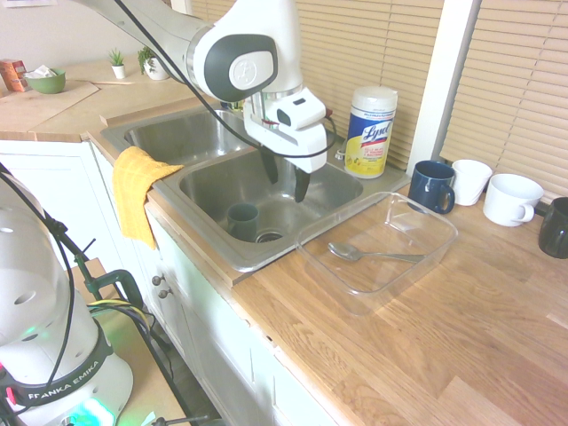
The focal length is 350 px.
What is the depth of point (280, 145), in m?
0.604
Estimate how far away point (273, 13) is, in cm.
46.1
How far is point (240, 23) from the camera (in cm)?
44.5
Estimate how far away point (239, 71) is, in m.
0.448
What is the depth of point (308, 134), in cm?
53.3
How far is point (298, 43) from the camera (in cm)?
50.6
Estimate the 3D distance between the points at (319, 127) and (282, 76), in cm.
9.3
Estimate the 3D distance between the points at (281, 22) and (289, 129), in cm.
14.5
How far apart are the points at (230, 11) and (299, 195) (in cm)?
31.8
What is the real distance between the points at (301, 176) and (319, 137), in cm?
9.3
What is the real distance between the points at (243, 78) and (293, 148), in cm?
15.4
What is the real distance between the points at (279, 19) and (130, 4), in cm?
18.8
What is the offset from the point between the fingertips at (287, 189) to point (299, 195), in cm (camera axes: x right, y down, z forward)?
2.3, 1.5, -4.6
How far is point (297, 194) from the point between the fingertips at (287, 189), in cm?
5.4
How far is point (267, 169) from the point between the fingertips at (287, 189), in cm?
5.6
